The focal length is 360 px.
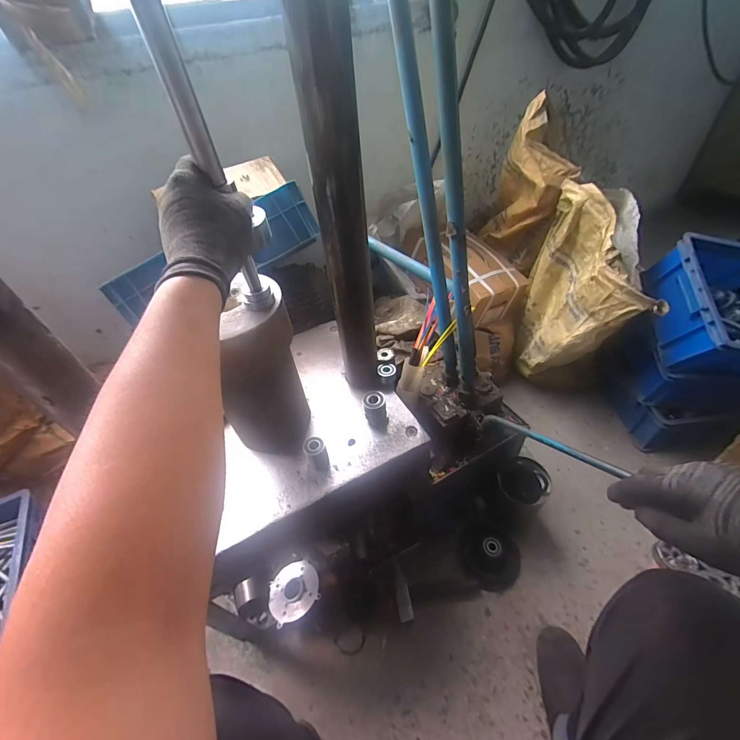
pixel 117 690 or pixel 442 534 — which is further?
pixel 442 534

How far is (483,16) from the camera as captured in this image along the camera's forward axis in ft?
3.189

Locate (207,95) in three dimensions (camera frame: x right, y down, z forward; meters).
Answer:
(-0.367, -0.621, 0.812)

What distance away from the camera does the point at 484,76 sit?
1.082m

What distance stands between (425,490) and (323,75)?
0.790 meters

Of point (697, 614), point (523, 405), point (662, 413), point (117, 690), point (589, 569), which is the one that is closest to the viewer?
point (117, 690)

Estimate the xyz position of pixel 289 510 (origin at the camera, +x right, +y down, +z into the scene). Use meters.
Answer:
(-0.121, 0.211, 0.539)

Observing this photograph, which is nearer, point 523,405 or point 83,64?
point 83,64

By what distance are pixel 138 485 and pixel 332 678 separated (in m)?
0.803

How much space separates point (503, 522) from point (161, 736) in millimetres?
895

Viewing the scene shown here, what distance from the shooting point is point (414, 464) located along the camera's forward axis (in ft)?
2.808

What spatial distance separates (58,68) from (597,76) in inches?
64.83

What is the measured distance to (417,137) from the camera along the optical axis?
0.517 metres

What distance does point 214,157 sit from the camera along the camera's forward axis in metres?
0.347

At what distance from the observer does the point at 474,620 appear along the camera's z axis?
804 mm

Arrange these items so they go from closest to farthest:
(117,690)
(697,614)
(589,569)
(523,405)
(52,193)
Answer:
(117,690), (697,614), (52,193), (589,569), (523,405)

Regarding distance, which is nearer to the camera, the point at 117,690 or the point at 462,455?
the point at 117,690

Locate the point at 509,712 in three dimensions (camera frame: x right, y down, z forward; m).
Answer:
(0.272, 0.669, 0.701)

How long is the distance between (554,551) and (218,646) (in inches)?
32.30

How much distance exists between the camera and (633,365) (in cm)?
100.9

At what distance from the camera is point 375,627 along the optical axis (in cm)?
79.6

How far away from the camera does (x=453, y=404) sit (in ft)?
2.487

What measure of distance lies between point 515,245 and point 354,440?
0.943m
